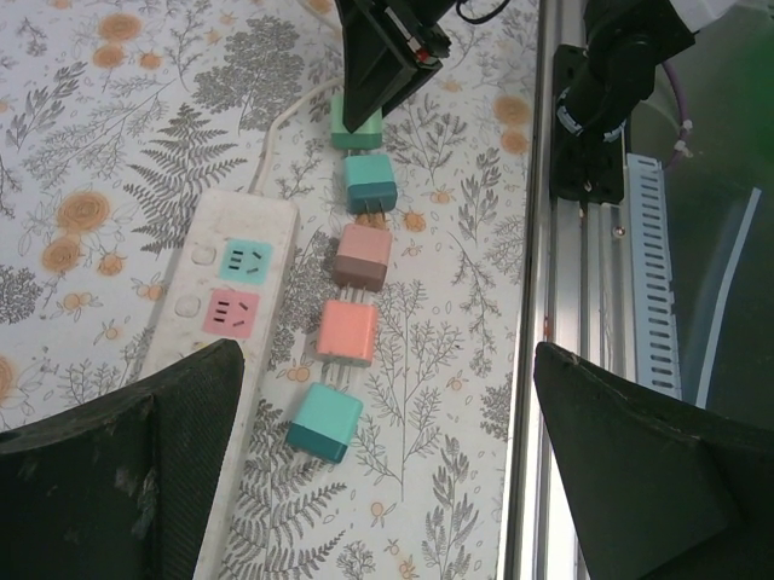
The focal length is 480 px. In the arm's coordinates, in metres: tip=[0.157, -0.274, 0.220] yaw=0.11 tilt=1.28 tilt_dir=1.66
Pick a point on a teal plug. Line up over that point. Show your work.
Teal plug: at (323, 425)
Where the gripper would land: (363, 433)
Gap right in the image ≈ -0.028 m
Gap up in the image ≈ 0.001 m
Image right, in the arm's axes = (cos(yaw), sin(yaw)) = (cos(0.11), sin(0.11)) = (0.994, 0.110)
Image up, in the arm's axes = (-sin(yaw), cos(yaw)) = (-0.110, 0.994)
Move = gap right * image right + gap up * image up = -0.028 * (0.994, 0.110) + 0.001 * (-0.110, 0.994) = (-0.028, -0.002) m
Goal = tip + move = (0.157, -0.274) + (-0.028, -0.002) = (0.129, -0.276) m
Length of the move = sqrt((-0.028)^2 + (-0.002)^2) = 0.028 m
Already lined up (within 0.02 m)? 0.028 >= 0.02, so no
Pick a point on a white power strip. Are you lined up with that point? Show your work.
White power strip: at (226, 290)
Where the gripper would land: (363, 433)
Gap right in the image ≈ -0.103 m
Gap up in the image ≈ 0.094 m
Image right, in the arm's axes = (cos(yaw), sin(yaw)) = (cos(0.11), sin(0.11)) = (0.994, 0.110)
Image up, in the arm's axes = (-sin(yaw), cos(yaw)) = (-0.110, 0.994)
Move = gap right * image right + gap up * image up = -0.103 * (0.994, 0.110) + 0.094 * (-0.110, 0.994) = (-0.113, 0.082) m
Goal = tip + move = (0.157, -0.274) + (-0.113, 0.082) = (0.044, -0.192) m
Length of the move = sqrt((-0.113)^2 + 0.082^2) = 0.140 m
Lined up (within 0.02 m)? 0.140 >= 0.02, so no
